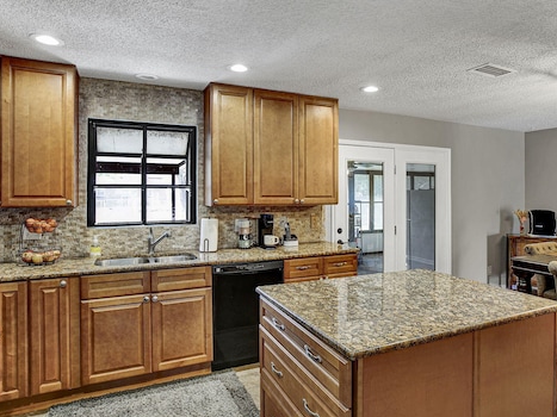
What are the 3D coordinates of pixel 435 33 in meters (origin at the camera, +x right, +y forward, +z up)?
(0.99, 2.34, 1.10)

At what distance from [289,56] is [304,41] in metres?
0.29

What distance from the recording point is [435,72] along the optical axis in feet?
10.0

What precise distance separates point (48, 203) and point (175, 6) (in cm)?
182

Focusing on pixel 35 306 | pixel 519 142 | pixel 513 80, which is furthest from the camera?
pixel 519 142

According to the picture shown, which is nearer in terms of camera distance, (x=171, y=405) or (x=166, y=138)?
(x=171, y=405)

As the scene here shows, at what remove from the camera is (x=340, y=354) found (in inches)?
54.2

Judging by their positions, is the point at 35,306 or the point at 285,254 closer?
the point at 35,306

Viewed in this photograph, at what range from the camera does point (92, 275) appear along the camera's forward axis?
9.23 ft

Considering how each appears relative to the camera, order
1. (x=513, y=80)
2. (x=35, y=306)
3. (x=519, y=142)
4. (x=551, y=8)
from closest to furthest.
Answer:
(x=551, y=8), (x=35, y=306), (x=513, y=80), (x=519, y=142)

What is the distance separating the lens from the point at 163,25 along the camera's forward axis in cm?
231

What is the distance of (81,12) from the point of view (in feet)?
7.13

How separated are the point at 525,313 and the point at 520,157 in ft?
16.5

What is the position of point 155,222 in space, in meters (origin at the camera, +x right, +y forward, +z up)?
(-1.14, 3.66, -0.13)

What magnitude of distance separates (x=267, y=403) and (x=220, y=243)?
1962 mm

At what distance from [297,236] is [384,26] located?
2.37 metres

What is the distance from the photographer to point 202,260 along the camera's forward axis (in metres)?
3.16

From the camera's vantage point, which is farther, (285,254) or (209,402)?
(285,254)

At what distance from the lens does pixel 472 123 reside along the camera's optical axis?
5110mm

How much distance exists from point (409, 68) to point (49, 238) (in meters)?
3.25

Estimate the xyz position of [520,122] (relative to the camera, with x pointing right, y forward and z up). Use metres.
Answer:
(3.25, 4.94, 1.16)

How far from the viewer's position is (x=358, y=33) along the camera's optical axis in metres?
2.38

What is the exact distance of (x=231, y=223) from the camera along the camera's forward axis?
12.6ft
